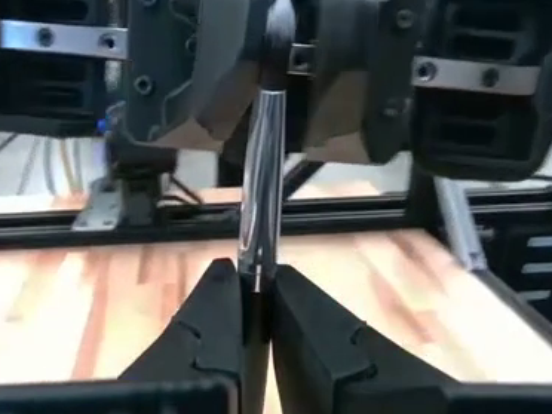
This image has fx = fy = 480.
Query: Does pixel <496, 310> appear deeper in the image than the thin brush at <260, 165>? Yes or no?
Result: yes
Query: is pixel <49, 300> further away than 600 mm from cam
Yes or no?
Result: no
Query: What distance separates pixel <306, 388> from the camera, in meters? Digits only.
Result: 0.074
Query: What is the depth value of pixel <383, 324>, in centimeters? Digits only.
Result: 45.9
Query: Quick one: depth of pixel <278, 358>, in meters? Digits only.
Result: 0.089
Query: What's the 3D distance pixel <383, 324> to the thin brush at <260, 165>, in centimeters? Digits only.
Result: 39.6
